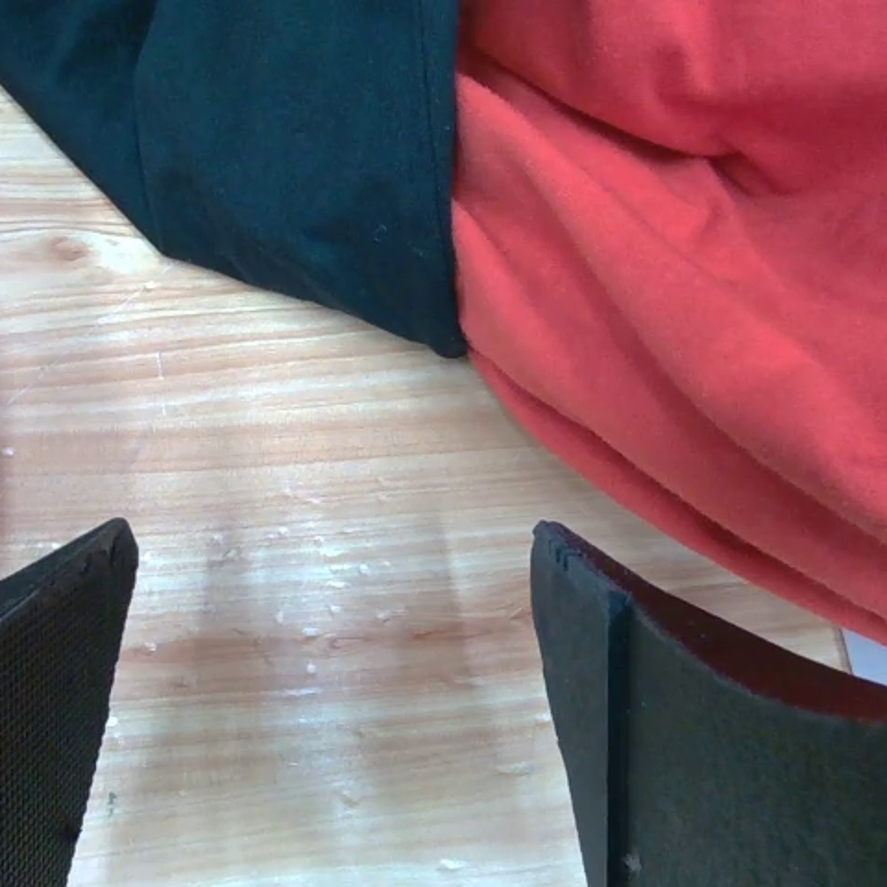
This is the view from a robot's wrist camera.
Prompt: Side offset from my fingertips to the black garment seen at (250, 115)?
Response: Something like 21 mm to the left.

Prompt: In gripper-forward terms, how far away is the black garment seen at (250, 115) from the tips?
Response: Something like 93 mm.

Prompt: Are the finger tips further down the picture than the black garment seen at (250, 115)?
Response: Yes.

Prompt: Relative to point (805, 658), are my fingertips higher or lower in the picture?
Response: The fingertips are higher in the picture.

